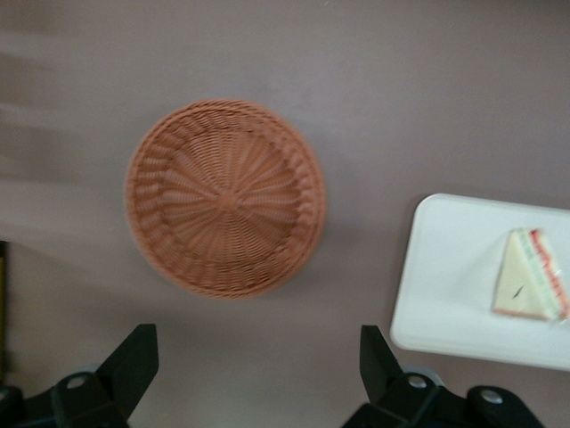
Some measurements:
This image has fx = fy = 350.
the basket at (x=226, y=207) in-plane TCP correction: 81 millimeters to the left; 6 millimeters up
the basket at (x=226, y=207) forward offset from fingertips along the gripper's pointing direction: 388 millimeters
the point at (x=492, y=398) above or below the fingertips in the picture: below
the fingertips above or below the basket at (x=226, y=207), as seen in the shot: below
